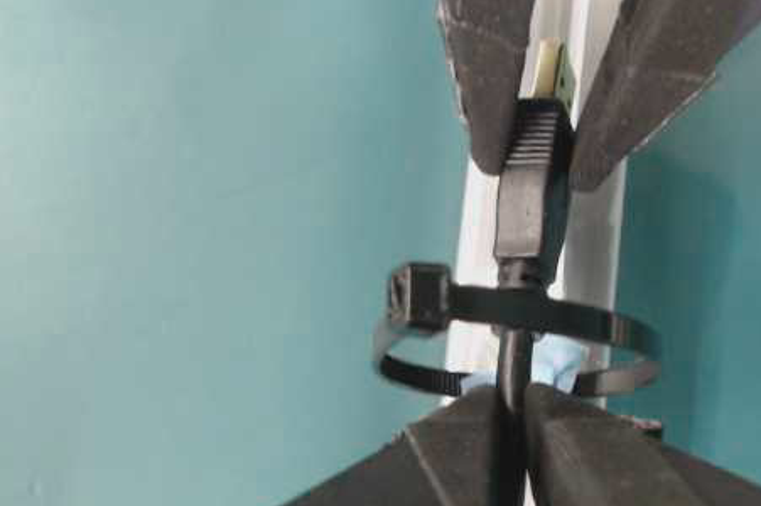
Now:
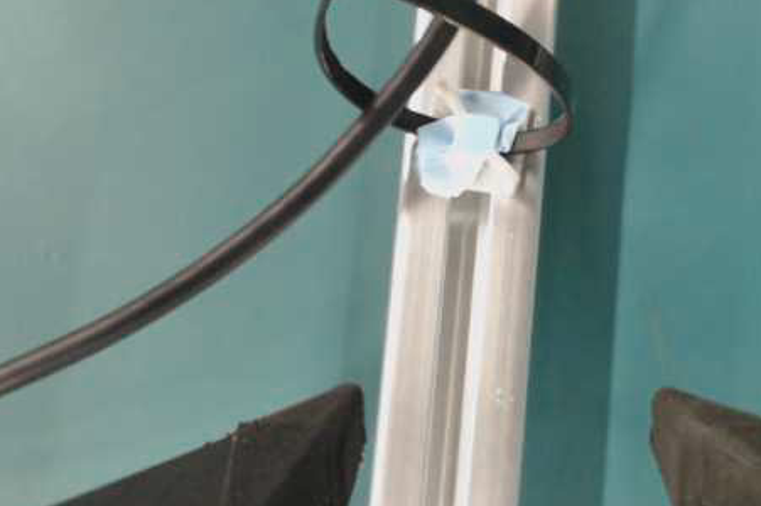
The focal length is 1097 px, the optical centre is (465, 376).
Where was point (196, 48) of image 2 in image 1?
[210, 252]
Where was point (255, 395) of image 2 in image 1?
out of view
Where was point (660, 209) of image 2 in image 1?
[733, 447]
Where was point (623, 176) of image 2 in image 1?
[691, 407]
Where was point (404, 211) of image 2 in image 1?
hidden
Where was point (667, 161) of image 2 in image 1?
[741, 390]
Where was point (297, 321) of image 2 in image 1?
out of view
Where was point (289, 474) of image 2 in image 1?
on the gripper
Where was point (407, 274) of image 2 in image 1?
out of view
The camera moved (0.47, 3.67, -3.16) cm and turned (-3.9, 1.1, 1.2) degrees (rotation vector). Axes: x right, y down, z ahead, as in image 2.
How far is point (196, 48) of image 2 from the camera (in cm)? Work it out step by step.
Same point in image 1: (210, 252)
Lens distortion: small
Corrected for the turn = (210, 252) rotated by (3.9, -1.1, -1.2) degrees = (182, 181)
Disparity in y = 181 − 48 = 133 px
Pixels from centre = 181 − 376 = -195 px
Depth = (focal length × move down − pixels from centre × move ahead) / disparity = (1097 × 3.67 − (-195) × (-3.16)) / 133 = (4025.99 − 616.2) / 133 = 3409.79 / 133 = 25.6 cm
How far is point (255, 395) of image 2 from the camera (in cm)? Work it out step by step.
Same point in image 1: out of view, so can't triangulate
Estimated depth ≈ 24.5 cm
